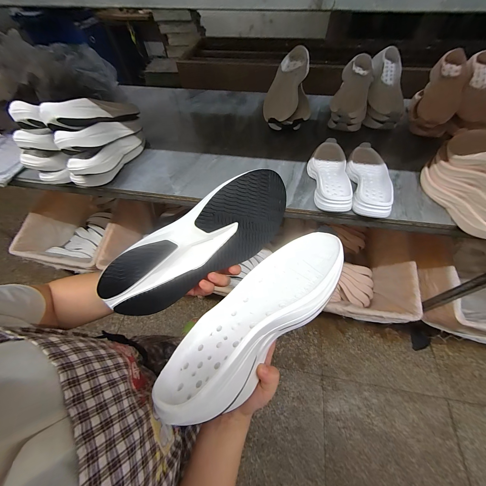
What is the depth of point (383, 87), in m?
0.663
